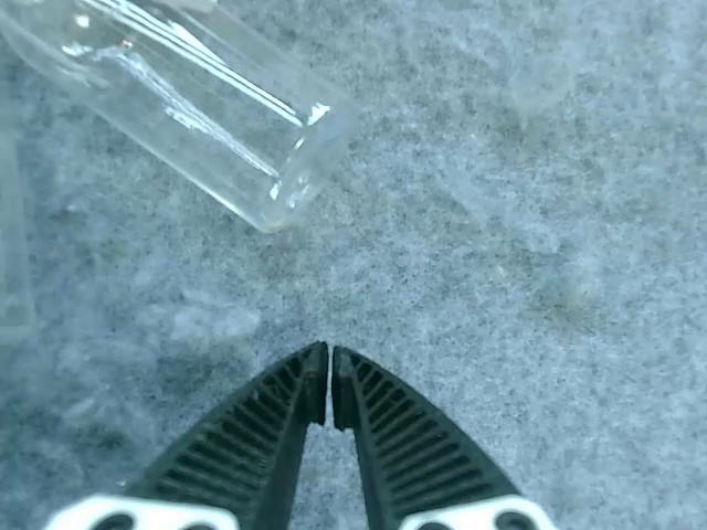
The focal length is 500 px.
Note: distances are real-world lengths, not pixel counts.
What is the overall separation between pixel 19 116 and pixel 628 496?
0.681 ft

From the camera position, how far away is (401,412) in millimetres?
101

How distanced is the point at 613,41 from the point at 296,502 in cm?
17.7

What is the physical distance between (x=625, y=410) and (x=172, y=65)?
0.17m

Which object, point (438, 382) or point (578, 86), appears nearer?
point (438, 382)

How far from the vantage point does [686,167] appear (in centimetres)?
16.1

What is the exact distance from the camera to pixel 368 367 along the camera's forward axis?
0.387 ft

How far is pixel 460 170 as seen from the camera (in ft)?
0.51

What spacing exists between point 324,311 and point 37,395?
0.08 m

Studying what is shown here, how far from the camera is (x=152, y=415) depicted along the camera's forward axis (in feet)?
0.44

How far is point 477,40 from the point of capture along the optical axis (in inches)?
6.51

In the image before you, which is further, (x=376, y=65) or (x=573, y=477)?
(x=376, y=65)

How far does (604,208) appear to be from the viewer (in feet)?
0.51

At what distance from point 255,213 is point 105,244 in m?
0.04

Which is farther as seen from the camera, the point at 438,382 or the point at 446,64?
the point at 446,64

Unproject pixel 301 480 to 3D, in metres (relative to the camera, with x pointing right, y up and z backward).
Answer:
(-0.017, -0.057, -0.133)

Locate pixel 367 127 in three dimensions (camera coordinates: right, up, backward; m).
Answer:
(0.000, 0.043, -0.156)

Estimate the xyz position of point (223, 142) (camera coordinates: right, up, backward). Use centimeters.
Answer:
(-4.3, 3.7, -15.1)

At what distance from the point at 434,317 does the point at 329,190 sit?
0.162 feet

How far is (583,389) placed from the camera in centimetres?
14.4

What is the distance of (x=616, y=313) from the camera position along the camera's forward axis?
15.0cm
